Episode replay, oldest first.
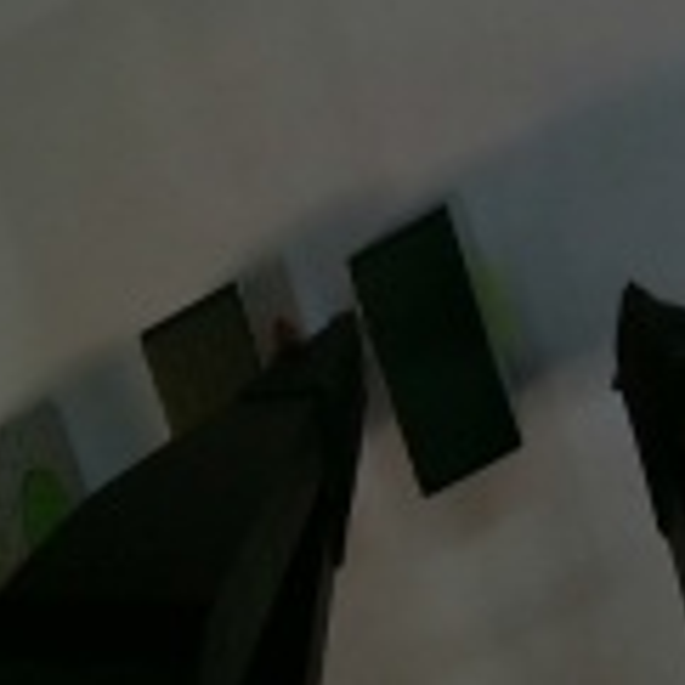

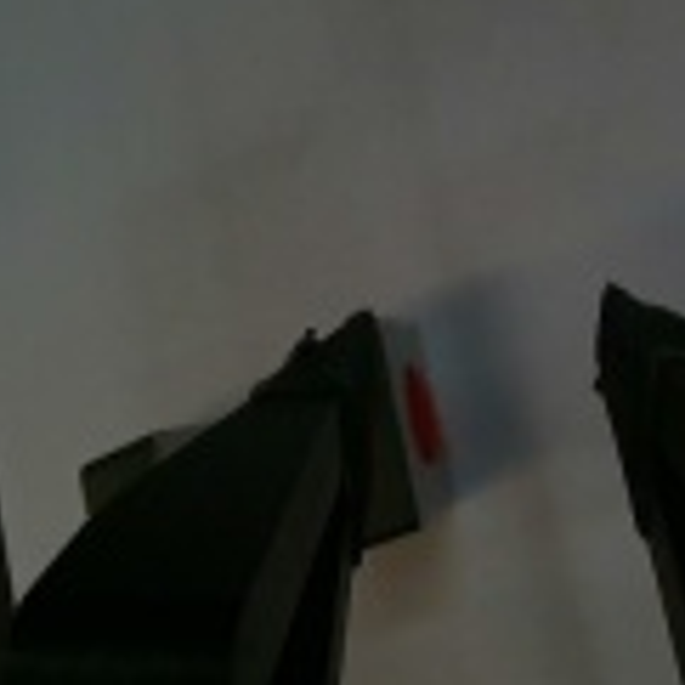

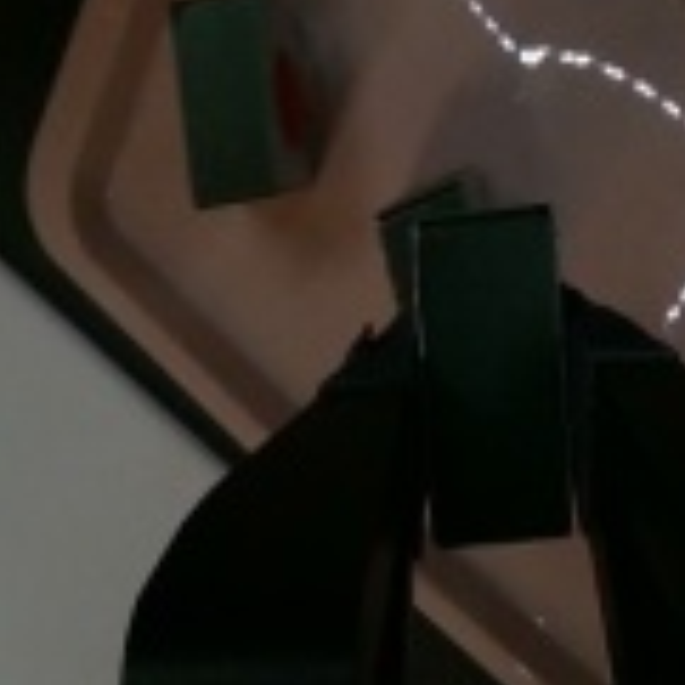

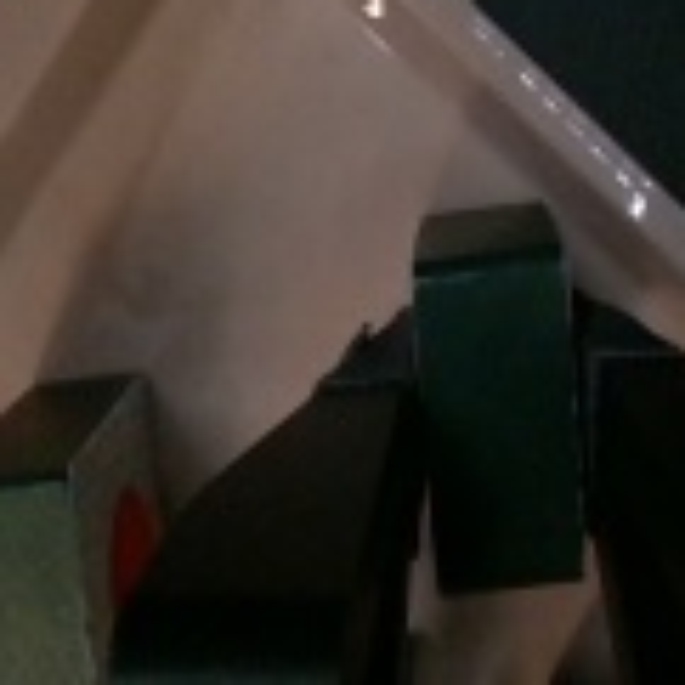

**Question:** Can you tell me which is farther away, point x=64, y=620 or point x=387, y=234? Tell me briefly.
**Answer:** Point x=387, y=234 is further.

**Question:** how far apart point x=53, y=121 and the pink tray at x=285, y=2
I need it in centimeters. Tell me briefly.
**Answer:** They're about 4.1 centimeters apart.

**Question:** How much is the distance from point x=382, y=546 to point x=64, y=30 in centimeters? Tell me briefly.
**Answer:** Best guess: 8.6 centimeters.

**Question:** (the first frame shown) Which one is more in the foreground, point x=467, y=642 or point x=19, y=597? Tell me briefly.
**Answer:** Point x=19, y=597 is nearer the lens.

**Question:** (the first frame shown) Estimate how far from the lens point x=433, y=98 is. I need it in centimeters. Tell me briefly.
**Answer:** 18.7 centimeters, roughly.

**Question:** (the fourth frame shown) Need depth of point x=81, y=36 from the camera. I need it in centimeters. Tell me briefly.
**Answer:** That's 14.5 centimeters.

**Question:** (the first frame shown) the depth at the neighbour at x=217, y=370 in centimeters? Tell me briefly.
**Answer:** The camera is 19.9 centimeters from the neighbour at x=217, y=370.

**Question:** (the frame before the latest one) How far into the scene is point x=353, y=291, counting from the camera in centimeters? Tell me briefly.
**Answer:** Depth: 23.9 centimeters.

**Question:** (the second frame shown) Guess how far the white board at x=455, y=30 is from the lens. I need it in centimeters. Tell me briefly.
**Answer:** Maybe 22.5 centimeters.

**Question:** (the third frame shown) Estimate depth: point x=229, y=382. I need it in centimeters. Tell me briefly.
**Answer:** It's 24.1 centimeters away.

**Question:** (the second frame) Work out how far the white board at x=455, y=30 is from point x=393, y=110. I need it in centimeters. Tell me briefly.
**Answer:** Looks like 2.2 centimeters.

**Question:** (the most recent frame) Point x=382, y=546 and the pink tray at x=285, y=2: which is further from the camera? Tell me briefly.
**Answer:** The more distant is the pink tray at x=285, y=2.

